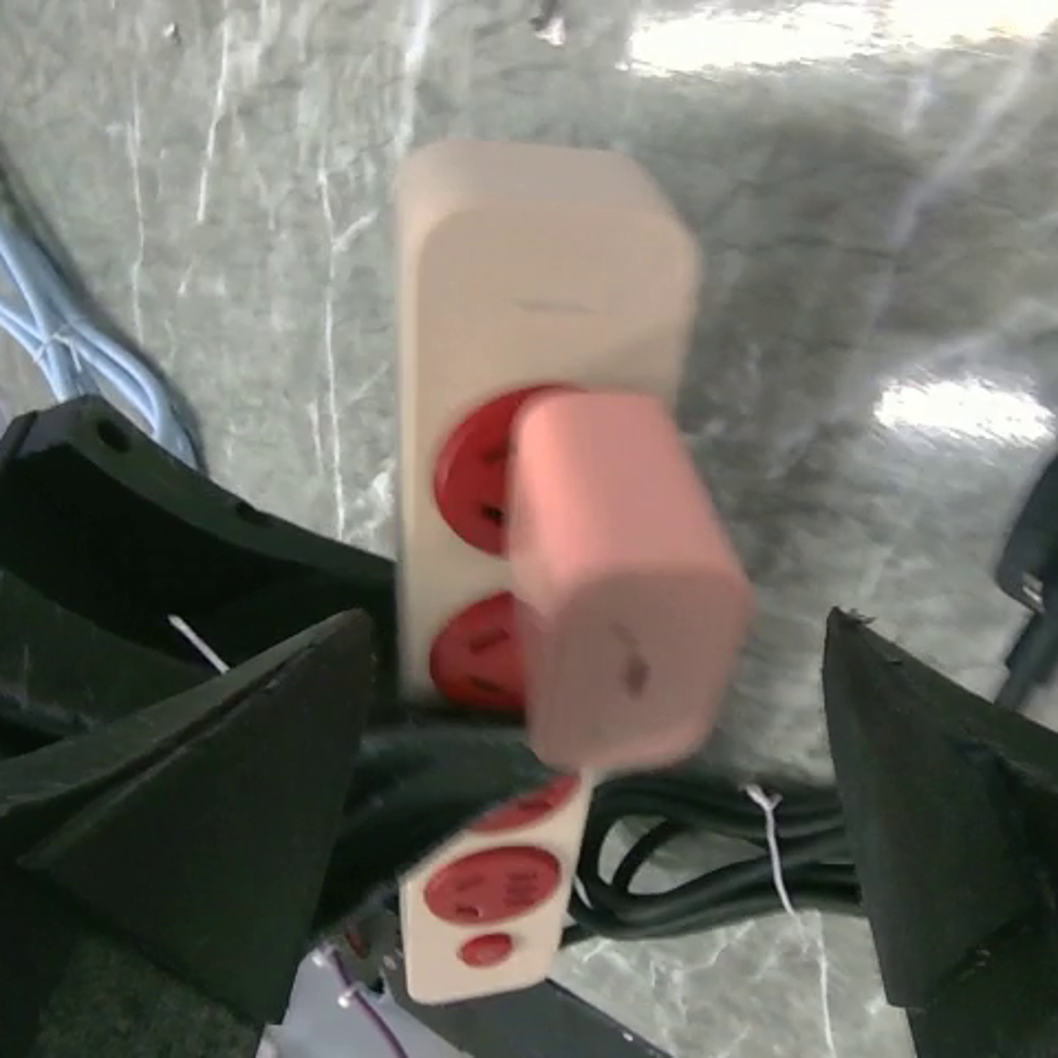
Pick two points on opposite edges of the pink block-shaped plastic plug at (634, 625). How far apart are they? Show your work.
Real span ≈ 5.8 cm
Opposite edges: (609, 390), (649, 765)
Apparent span = √((649 - 609)² + (765 - 390)²) = 377 px
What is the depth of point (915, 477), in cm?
20.9
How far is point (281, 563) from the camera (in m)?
0.19
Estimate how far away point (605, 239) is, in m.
0.13
